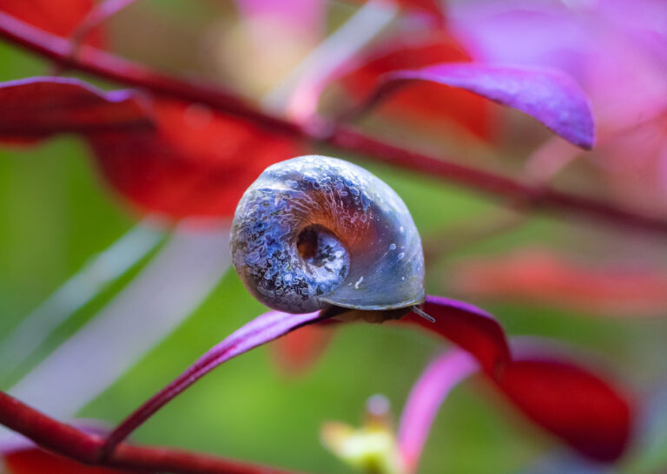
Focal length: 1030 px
Estimate the distance between the camera and the blue-grey shell near (344, 239).
The blue-grey shell near (344, 239) is at a depth of 7.8 cm.

Estimate the distance between the camera and the magenta leaf near (511, 92).
The magenta leaf near (511, 92) is at a depth of 8.2 cm.

Estimate the distance between the camera and pixel (300, 292).
Pixel (300, 292) is at a depth of 7.5 cm.

Estimate the distance between the camera and pixel (395, 267).
Pixel (395, 267) is at a depth of 7.7 cm.

Estimate the distance between the camera and pixel (326, 298).
Pixel (326, 298) is at a depth of 7.6 cm.

Estimate the distance between the camera and pixel (372, 240).
Pixel (372, 240) is at a depth of 7.7 cm.

What's the distance between the blue-grey shell near (344, 239) and pixel (300, 292)?
Pixel (300, 292) lies at a distance from the blue-grey shell near (344, 239) of about 0.6 cm.

How much distance lies between the magenta leaf near (511, 92) and pixel (395, 267), point to point?
The 3D distance between the magenta leaf near (511, 92) and pixel (395, 267) comes to 1.8 cm.

